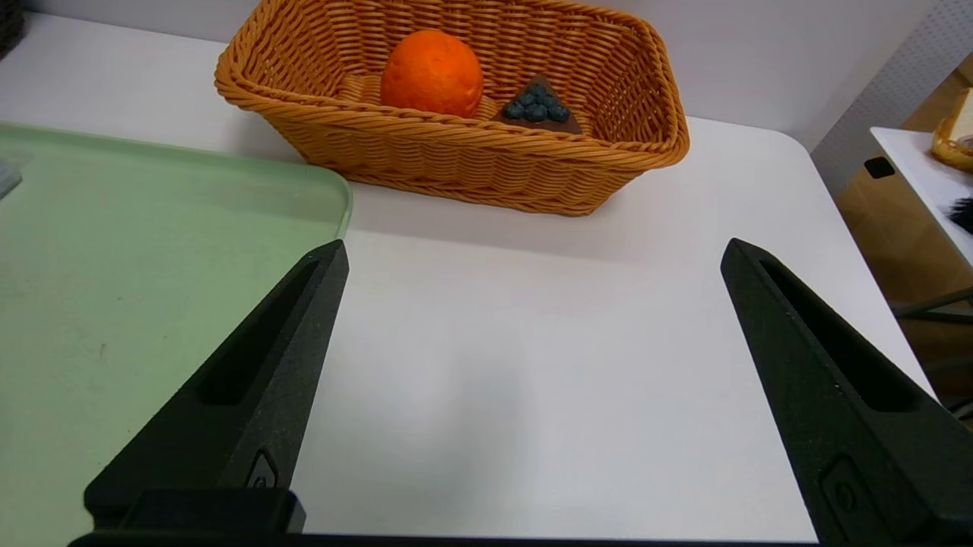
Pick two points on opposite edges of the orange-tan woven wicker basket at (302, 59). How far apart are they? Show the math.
Actual size ~ 27.7 cm
Opposite edges: (242, 107), (681, 107)
Size in the image = 681 - 242 = 439 px
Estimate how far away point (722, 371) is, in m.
0.32
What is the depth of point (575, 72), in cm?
44.0
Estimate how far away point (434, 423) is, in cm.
26.7
